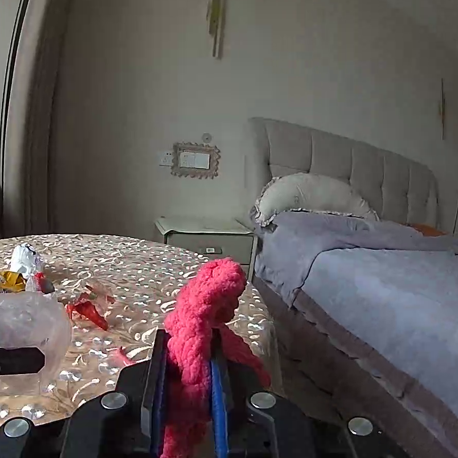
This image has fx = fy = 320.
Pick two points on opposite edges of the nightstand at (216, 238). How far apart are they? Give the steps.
Real size ~ 52.3 cm
Edge pixels: (165, 216), (254, 255)
Size in the image = sqrt((254 - 165)**2 + (255 - 216)**2) = 97 px
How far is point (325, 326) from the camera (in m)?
1.063
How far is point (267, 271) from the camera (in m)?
1.472
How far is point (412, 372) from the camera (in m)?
0.653
